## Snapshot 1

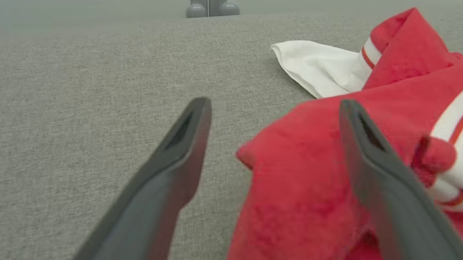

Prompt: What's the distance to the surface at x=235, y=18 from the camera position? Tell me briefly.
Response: About 13.2in from the camera.

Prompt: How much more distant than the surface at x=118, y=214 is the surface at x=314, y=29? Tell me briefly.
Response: 9.6in.

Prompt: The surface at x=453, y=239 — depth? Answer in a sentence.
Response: The depth is 2.3in.

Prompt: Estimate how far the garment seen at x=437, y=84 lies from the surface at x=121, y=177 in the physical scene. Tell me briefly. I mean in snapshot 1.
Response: About 7.1in apart.

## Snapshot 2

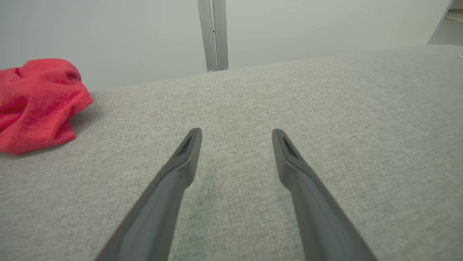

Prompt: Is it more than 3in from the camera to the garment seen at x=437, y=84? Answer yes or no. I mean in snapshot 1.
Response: Yes.

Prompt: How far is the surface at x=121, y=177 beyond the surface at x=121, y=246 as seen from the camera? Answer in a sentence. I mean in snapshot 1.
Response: My estimate is 4.7in.

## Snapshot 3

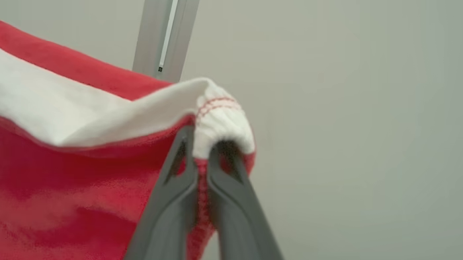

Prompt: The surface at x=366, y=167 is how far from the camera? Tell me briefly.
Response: Roughly 19.1in from the viewpoint.

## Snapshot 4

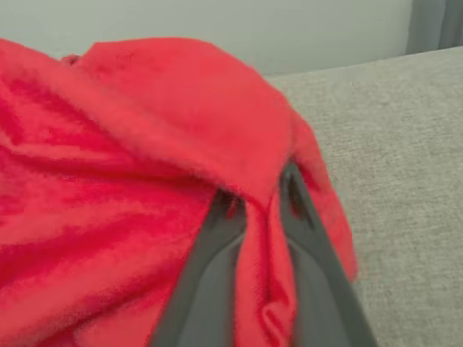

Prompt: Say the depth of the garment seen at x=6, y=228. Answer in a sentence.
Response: The depth is 5.6in.

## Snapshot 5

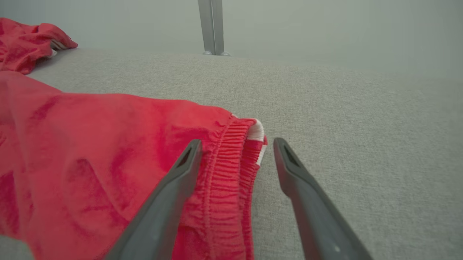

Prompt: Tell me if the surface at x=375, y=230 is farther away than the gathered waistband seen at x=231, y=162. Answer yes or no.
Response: Yes.

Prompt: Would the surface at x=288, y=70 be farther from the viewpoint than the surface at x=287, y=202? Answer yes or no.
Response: Yes.

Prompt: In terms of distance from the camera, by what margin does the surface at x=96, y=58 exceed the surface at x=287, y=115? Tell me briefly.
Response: 4.8in, approximately.

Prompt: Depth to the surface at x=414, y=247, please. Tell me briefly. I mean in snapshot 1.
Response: 2.4in, roughly.

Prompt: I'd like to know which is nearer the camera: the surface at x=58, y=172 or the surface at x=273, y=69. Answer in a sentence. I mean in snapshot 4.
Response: The surface at x=58, y=172 sits closer.

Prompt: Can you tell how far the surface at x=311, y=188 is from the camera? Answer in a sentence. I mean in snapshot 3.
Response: It's about 19.9in away.

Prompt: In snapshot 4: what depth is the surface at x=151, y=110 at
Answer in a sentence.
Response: The surface at x=151, y=110 sits about 5.8in away.

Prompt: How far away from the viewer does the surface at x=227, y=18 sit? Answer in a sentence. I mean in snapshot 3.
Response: I'd say 17.6in.

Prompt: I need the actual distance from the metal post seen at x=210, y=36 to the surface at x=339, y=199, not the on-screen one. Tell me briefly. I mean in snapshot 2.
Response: About 21.2in.

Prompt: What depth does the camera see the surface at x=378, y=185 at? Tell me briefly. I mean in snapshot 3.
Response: Approximately 19.3in.

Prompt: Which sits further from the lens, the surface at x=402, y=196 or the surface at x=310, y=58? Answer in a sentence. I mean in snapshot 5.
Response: My answer is the surface at x=310, y=58.

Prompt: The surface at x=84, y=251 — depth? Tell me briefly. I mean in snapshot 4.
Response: About 5.6in from the camera.

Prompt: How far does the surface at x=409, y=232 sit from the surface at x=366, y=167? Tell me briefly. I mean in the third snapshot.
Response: Somewhere around 4.6in.

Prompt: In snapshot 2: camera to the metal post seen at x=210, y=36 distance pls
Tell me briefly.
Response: Around 20.7in.

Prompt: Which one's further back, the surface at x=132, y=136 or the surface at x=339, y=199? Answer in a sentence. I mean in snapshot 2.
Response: That would be the surface at x=132, y=136.

